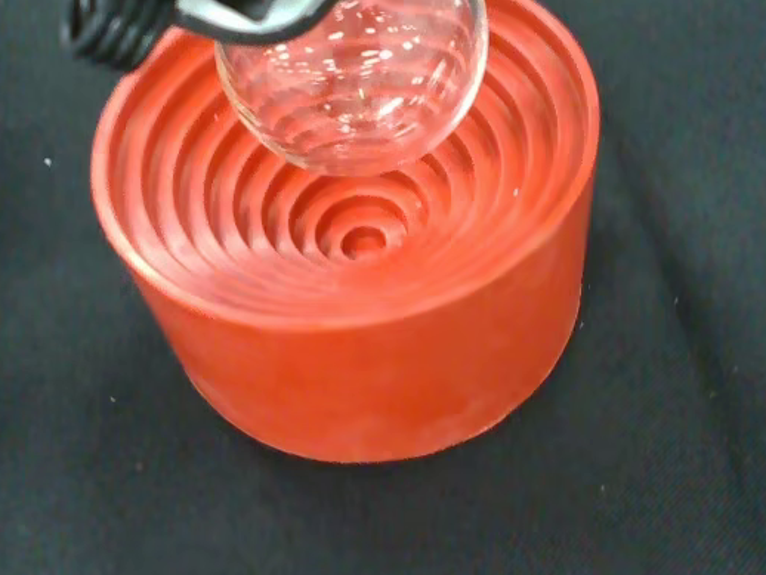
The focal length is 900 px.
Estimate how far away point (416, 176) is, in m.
0.188
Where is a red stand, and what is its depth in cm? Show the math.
Pixel: (354, 299)
Edge pixels: (132, 274), (593, 190)
Apparent span = √((593 - 132)² + (274 - 190)²) = 469 px
True span ≈ 8.0 cm
Distance from the camera = focal length · true span / apparent span = 900 · 8.0 / 469 = 15.4 cm
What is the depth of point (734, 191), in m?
0.204
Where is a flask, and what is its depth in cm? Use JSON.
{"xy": [354, 70], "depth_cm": 15.0}
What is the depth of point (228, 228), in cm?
17.6
